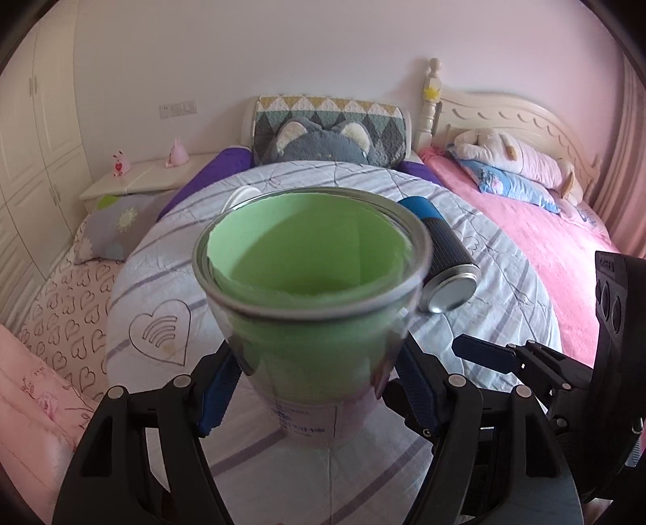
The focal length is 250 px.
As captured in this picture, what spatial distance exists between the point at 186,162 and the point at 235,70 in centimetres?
55.1

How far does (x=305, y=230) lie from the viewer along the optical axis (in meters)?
0.100

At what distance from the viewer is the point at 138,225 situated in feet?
2.609

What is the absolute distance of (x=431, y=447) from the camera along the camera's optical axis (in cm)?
12.2

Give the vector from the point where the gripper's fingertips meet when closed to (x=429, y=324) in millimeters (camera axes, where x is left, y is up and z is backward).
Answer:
(-100, -18, -71)

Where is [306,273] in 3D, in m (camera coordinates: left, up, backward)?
(0.005, -0.003, -0.109)

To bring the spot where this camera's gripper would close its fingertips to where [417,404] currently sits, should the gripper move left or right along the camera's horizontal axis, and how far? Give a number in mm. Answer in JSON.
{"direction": "right", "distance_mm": 37}

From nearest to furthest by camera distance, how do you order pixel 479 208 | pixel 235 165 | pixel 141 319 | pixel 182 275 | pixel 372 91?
pixel 141 319
pixel 182 275
pixel 479 208
pixel 235 165
pixel 372 91

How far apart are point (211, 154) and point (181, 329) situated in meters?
1.295

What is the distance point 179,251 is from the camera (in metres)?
0.250

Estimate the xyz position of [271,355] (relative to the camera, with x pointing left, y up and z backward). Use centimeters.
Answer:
(1.3, -2.5, -6.5)

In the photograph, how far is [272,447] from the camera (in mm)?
124

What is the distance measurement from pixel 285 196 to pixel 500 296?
26.4cm

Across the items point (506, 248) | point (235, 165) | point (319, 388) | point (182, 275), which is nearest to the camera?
point (319, 388)

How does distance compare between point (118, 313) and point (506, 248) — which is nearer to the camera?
point (118, 313)

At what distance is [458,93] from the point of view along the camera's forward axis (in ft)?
2.836

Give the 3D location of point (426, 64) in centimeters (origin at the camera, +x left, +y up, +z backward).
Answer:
(-53.5, 98.5, -82.8)

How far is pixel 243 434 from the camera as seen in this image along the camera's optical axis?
0.128 meters

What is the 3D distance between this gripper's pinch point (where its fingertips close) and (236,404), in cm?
8.1

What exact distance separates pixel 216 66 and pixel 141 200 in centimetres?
76.3

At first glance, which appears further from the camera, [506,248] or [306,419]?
[506,248]

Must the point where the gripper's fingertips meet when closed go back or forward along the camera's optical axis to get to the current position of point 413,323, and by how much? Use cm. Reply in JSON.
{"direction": "forward", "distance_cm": 7.3}

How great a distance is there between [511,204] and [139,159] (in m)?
2.022

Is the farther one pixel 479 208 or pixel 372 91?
pixel 372 91

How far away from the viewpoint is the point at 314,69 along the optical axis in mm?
905

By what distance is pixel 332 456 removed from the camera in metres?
0.122

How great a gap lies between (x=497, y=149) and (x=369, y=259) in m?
1.232
